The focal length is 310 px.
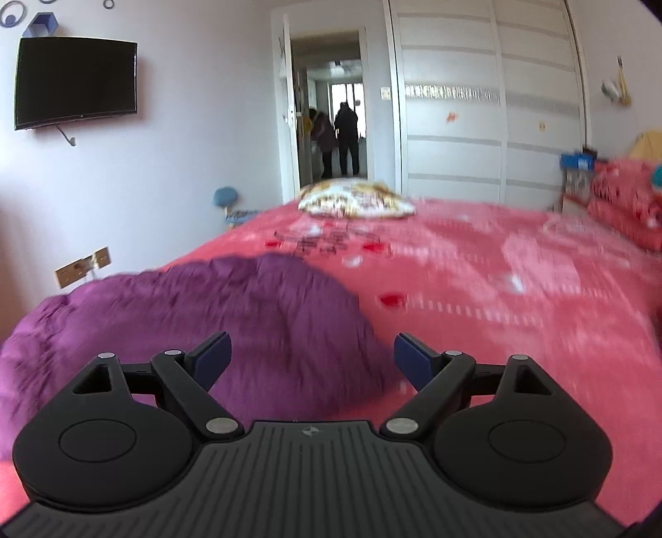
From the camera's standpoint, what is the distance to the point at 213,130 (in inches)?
72.98

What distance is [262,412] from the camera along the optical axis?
0.779 feet

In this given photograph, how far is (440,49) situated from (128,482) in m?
2.409

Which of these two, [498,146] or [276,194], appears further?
[276,194]

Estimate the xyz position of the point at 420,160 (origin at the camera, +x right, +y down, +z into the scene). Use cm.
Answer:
(64.8, -81.4, 202.6)

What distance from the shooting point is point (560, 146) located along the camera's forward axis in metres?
1.626

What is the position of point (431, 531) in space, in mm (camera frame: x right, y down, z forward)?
(15, 39, 33)

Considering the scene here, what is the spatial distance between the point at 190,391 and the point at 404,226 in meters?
0.869

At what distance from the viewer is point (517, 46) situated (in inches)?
55.99

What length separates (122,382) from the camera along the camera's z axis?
0.066 metres

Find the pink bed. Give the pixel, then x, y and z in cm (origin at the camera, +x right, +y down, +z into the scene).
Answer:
(497, 290), at (31.3, 2.9, 51.8)

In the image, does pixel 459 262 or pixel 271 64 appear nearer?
pixel 459 262

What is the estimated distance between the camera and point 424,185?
2.092 m

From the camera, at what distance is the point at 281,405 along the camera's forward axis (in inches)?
9.69

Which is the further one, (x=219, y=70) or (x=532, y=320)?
(x=219, y=70)

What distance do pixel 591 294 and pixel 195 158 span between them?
6.753 feet

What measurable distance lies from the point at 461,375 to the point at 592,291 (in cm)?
66.1

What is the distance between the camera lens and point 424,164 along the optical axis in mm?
2030
